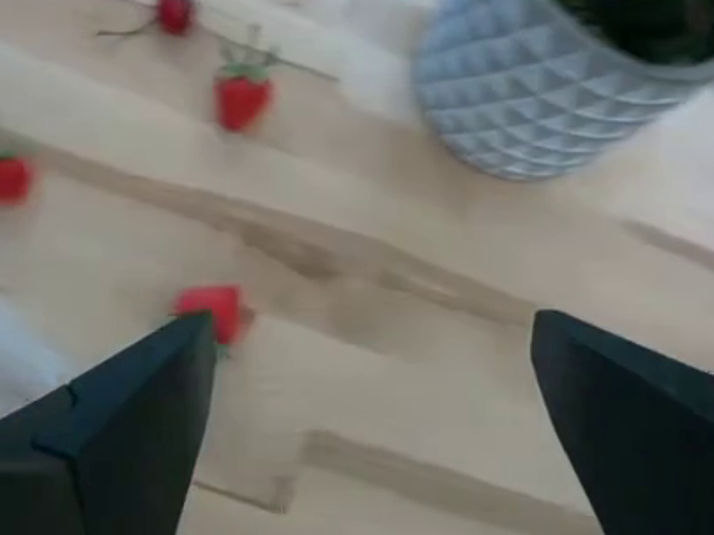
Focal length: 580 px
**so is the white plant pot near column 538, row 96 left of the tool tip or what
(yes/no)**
no

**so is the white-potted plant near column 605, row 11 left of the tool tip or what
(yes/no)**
no

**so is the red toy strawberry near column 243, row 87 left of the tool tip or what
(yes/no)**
yes

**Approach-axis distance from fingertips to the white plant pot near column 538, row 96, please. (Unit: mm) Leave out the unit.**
172

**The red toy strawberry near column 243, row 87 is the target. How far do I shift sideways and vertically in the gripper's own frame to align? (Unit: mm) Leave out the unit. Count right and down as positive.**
[-59, -23]

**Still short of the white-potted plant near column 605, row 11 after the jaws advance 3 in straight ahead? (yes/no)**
yes

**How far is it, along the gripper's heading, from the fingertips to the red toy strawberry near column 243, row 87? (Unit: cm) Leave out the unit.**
21.1

